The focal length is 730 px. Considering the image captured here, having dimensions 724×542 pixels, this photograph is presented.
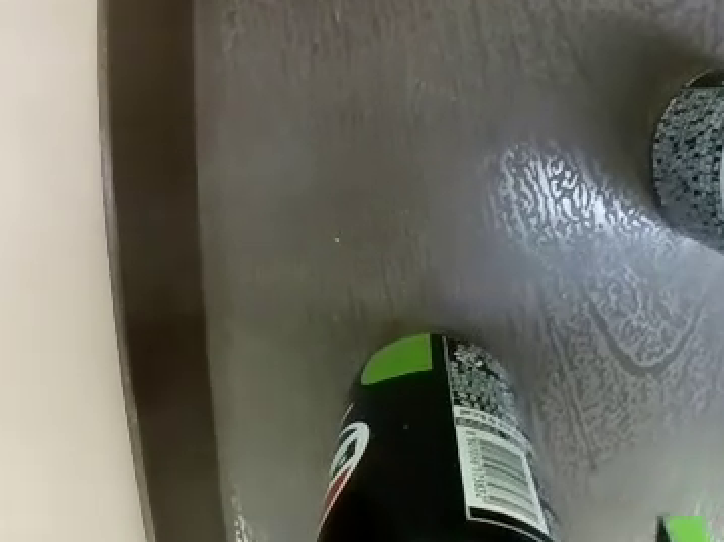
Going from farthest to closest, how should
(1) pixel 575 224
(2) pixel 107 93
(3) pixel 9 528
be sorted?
(3) pixel 9 528 > (1) pixel 575 224 > (2) pixel 107 93

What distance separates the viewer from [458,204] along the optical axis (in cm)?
20.6

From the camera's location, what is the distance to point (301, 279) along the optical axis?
0.214 meters

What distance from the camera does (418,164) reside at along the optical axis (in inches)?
8.04

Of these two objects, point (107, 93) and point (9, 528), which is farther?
point (9, 528)

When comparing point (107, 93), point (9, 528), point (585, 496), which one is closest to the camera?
point (107, 93)

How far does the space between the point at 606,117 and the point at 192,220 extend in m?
0.122

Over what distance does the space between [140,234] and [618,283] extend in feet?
0.455

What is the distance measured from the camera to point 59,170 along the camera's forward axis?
0.212 m

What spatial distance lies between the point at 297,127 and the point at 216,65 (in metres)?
0.030

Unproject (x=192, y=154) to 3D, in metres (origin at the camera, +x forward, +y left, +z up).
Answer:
(0.206, 0.049, 0.034)

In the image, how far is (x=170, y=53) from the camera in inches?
7.67

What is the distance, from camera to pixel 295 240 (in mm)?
212

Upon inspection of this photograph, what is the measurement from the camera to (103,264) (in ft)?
0.716

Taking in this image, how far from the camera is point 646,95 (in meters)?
0.195

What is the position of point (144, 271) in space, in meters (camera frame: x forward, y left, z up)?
(0.200, 0.061, 0.001)

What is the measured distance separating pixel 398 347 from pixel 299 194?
0.172ft

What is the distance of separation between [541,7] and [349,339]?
0.366ft

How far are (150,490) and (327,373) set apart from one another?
6.5 cm

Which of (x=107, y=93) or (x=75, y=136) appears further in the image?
(x=75, y=136)

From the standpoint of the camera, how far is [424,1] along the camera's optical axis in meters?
0.193

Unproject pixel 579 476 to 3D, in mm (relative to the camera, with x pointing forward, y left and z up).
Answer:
(224, -71, -67)

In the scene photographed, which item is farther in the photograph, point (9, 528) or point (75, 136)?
point (9, 528)
